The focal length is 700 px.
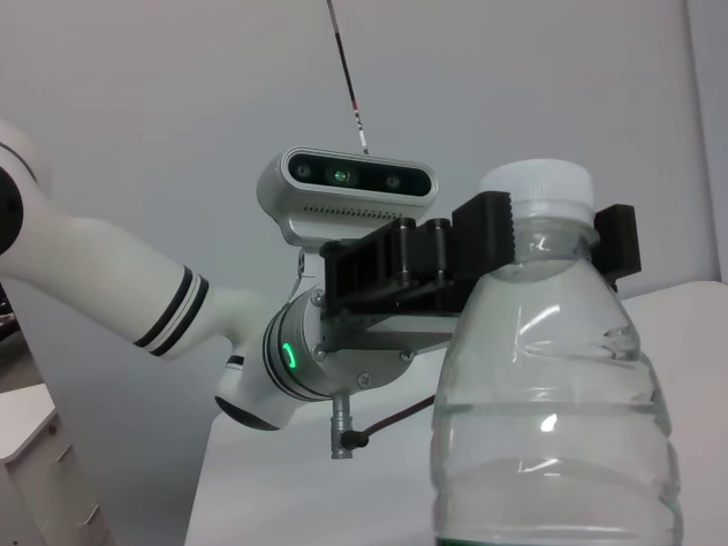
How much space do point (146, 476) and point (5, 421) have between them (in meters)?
0.939

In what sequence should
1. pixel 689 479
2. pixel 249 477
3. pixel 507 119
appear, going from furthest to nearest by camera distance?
pixel 507 119, pixel 249 477, pixel 689 479

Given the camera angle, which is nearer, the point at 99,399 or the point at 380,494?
the point at 380,494

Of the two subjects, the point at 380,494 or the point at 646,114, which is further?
the point at 646,114

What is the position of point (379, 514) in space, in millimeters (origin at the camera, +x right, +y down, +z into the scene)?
(12, 187, 542)

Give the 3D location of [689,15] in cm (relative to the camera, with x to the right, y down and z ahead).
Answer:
(33.2, -26.3, 71.6)

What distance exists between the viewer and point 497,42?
2.357 feet

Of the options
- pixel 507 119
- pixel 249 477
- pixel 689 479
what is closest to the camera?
pixel 689 479

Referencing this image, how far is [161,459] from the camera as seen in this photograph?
80.0cm

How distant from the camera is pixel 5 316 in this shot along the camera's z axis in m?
3.179

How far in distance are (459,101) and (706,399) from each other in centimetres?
37.1

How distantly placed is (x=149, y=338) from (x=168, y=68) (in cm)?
40.2

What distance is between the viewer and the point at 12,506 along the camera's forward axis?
4.592 ft

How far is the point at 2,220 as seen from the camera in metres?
0.340

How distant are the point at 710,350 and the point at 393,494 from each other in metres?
0.330

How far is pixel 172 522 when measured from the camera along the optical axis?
82.3 cm

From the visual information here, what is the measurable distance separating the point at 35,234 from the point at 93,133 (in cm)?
38.5

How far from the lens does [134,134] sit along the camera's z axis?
70.9 cm

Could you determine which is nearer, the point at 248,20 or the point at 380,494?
the point at 380,494

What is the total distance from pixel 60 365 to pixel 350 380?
535 millimetres

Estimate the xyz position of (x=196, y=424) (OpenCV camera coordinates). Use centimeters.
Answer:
(-18.9, 17.1, 79.4)

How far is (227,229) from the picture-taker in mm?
745

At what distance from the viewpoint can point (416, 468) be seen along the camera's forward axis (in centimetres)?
58.7
